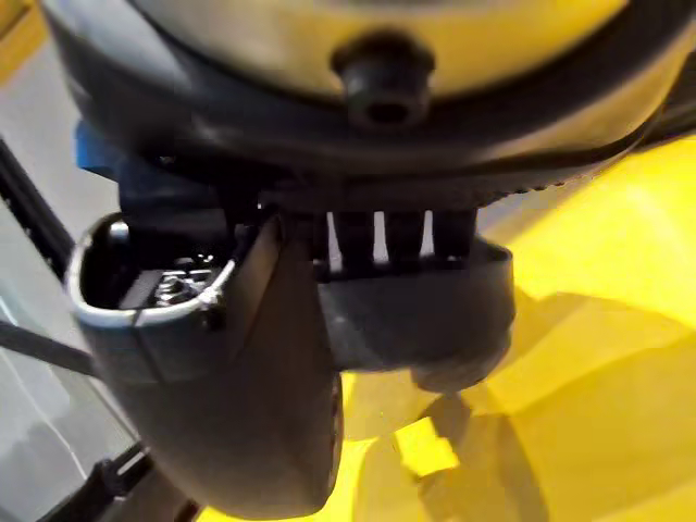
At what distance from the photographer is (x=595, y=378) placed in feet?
0.522

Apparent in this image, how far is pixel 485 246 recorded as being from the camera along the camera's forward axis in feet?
0.316

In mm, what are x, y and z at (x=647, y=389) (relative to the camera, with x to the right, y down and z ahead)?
(131, 56, 146)

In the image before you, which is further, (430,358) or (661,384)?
(661,384)

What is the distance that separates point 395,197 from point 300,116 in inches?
1.05

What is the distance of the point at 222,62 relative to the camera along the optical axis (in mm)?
50

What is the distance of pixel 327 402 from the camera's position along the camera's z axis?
82 mm

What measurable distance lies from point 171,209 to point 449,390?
8.9cm

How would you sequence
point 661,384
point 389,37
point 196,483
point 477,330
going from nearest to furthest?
point 389,37, point 196,483, point 477,330, point 661,384

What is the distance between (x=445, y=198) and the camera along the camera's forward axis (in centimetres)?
7.2

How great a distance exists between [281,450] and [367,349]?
0.114 feet

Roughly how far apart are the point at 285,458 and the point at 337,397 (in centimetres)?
2.9

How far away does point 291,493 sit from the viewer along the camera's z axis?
0.238ft

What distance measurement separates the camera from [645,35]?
0.150 ft

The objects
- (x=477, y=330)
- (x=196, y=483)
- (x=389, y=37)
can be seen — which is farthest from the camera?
(x=477, y=330)

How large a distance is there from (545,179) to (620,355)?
0.139 metres

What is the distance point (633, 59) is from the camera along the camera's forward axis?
0.157 feet

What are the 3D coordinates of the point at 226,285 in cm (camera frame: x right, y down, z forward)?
(-2.0, 0.3, 5.1)

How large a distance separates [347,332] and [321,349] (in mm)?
11

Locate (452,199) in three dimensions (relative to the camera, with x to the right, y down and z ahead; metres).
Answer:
(0.022, -0.014, 0.073)

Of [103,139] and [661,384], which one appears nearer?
[103,139]

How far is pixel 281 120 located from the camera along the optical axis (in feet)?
0.174
